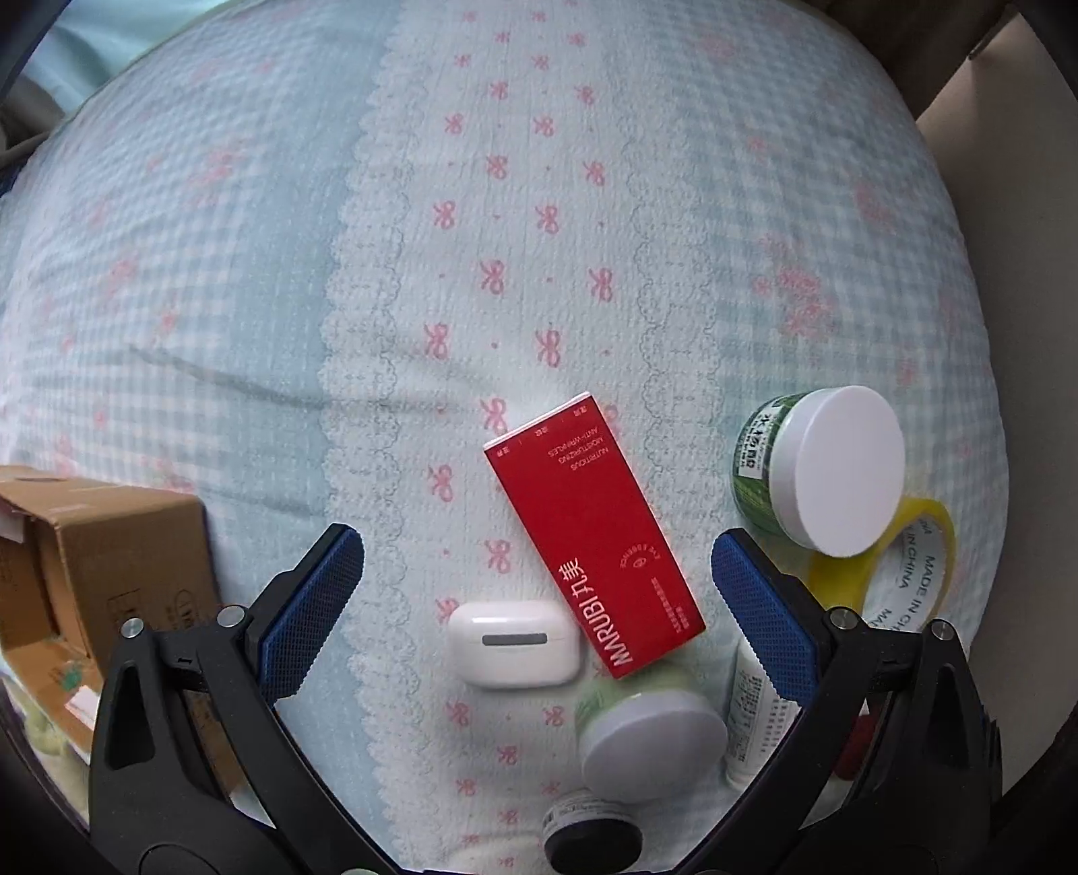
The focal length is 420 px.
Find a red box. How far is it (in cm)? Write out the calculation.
Location: (563, 472)
Opposite edges: (546, 564), (650, 510)
Size in pixels = sqrt((650 - 546)**2 + (564 - 510)**2) = 117 px
True size ~ 4.0 cm
Depth = focal length * true size / size in pixels = 420 * 4.0 / 117 = 14.4 cm
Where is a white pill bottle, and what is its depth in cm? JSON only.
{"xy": [758, 721], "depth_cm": 13.2}
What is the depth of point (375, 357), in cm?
17.1
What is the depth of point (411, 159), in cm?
17.7
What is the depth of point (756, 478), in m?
0.15
